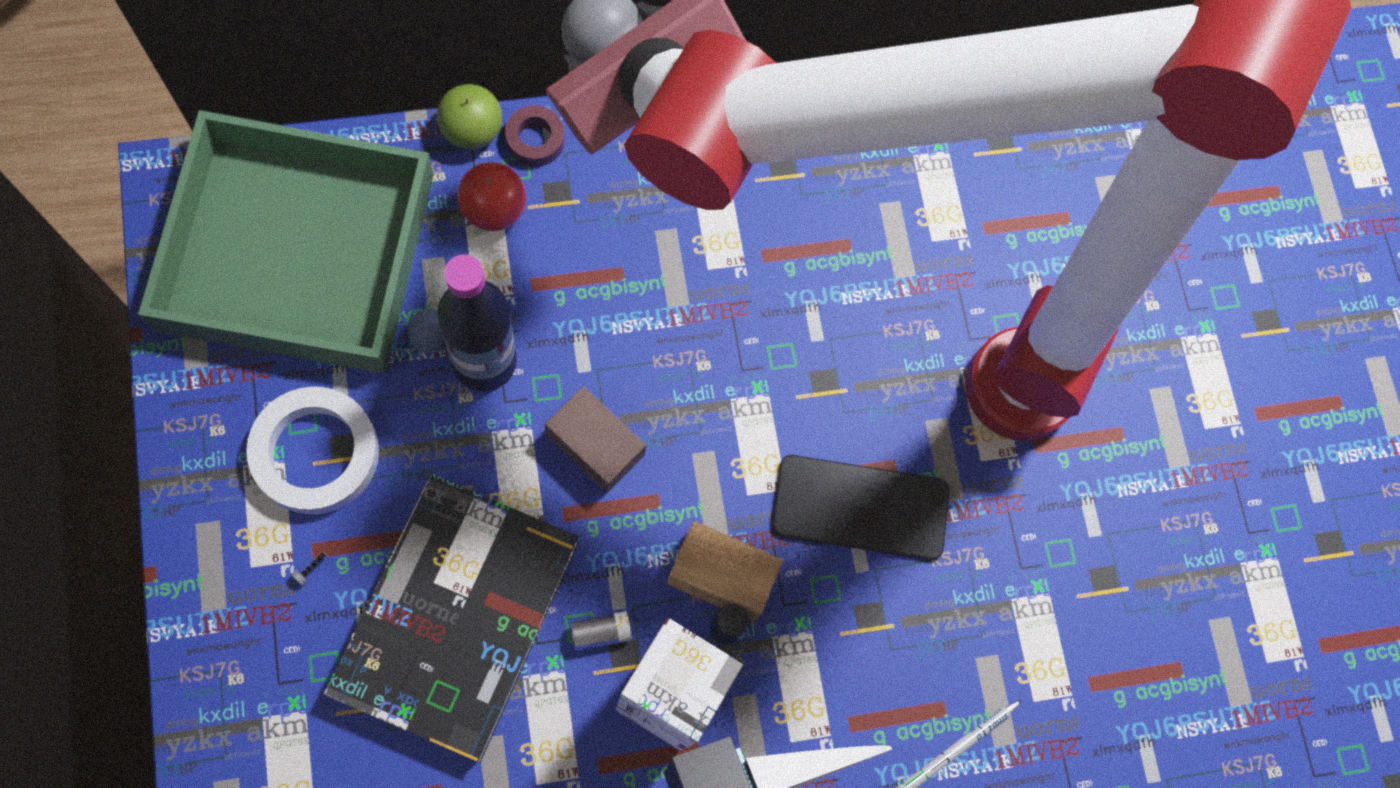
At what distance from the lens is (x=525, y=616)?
1.222 metres

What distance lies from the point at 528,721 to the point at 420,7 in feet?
2.626

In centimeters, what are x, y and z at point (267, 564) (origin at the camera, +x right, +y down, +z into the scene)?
(-38.5, 15.2, 124.8)

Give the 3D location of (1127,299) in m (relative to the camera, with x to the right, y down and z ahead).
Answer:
(0.319, -0.070, 1.046)

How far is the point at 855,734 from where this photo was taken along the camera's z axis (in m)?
1.247

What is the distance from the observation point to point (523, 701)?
1233 mm

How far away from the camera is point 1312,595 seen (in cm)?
131.5

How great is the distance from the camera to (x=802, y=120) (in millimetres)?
875

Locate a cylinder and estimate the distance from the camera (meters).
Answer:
(729,624), 1.189 meters

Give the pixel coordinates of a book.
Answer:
(454, 617)

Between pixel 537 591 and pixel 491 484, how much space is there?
0.380ft

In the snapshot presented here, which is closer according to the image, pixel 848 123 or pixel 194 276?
pixel 848 123

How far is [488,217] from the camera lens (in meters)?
1.306

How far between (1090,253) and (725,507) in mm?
433

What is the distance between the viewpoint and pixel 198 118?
1307mm

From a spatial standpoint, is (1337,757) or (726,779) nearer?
(726,779)

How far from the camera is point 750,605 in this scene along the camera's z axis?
1.217 metres

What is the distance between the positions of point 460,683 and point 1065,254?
2.338 feet
